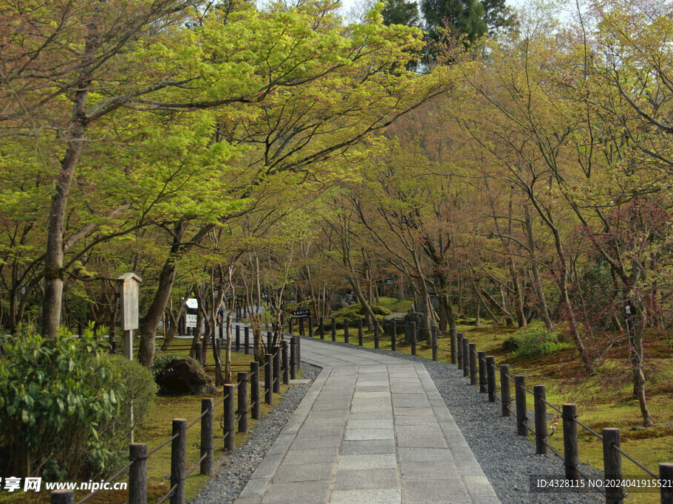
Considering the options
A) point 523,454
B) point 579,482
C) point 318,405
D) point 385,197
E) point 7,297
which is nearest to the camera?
point 579,482

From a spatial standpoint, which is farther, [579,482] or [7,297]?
[7,297]

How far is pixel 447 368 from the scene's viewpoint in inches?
623

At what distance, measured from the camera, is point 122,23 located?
8.65 metres

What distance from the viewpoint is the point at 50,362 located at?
6446 millimetres

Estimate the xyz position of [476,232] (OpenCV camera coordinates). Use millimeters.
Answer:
(4643, -638, 19889)

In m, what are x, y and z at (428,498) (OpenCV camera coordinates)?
(0.84, 2.27, 5.51)

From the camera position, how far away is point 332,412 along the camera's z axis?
10059 mm

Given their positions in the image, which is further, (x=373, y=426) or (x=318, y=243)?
(x=318, y=243)

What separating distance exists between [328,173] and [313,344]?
12285mm

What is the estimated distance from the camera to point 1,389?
614 cm

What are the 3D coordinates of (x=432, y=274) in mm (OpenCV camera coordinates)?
(4024, 959, 25091)

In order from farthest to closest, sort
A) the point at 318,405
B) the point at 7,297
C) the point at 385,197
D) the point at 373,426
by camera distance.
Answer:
the point at 7,297
the point at 385,197
the point at 318,405
the point at 373,426

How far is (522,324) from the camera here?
22432mm

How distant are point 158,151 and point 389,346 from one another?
48.2 feet

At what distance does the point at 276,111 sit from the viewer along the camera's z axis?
41.9 ft

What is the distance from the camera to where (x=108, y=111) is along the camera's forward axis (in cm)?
1060

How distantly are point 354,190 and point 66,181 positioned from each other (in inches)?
470

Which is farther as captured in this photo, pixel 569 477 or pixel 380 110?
pixel 380 110

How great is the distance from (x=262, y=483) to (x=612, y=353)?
9.50 meters

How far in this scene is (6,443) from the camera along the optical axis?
6555 mm

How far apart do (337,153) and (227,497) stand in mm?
9820

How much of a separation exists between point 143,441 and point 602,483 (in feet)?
21.7
